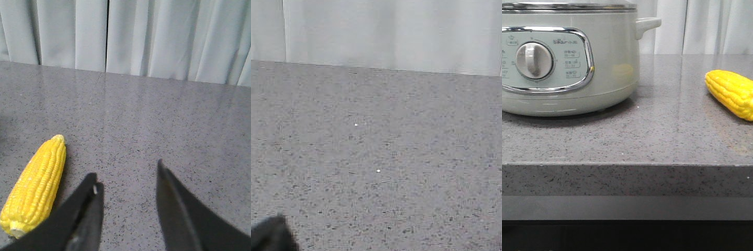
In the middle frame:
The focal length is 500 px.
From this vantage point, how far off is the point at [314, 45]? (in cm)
Around 77.3 centimeters.

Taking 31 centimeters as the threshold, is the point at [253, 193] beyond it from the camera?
yes

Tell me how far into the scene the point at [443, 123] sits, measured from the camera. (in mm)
619 millimeters from the camera.

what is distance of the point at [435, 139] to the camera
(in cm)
I'd say 58.0 centimeters.

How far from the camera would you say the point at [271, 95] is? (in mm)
691 millimeters or so.

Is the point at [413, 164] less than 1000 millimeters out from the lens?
yes

